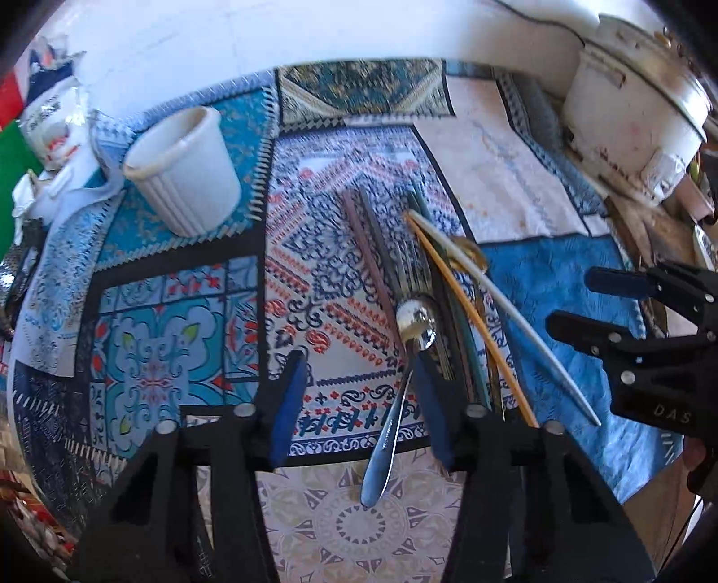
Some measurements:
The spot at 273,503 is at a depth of 0.13 meters.
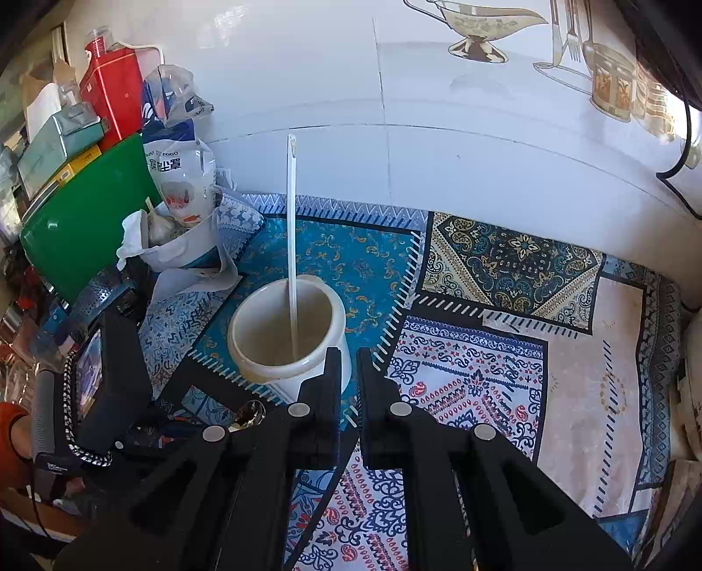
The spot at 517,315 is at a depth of 0.27 meters.
